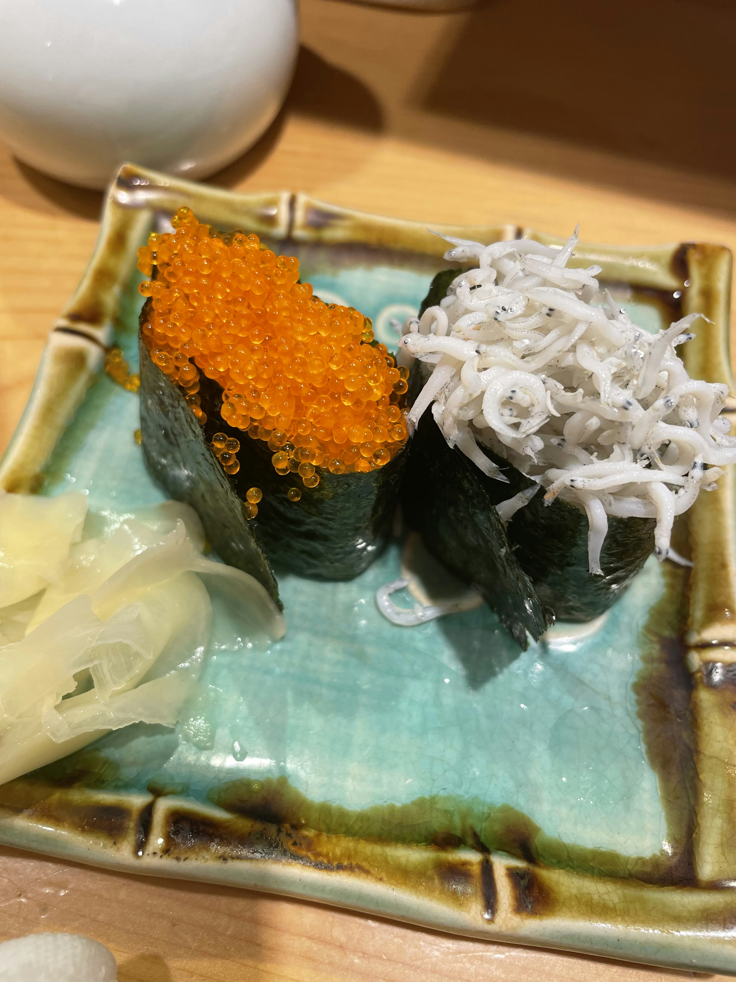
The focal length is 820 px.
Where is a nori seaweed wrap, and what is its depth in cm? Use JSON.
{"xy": [533, 522], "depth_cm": 12.8}
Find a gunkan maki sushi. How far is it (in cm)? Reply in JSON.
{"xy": [268, 406], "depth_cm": 11.9}
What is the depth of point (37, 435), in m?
0.147
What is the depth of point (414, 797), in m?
0.130
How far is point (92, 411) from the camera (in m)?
0.156
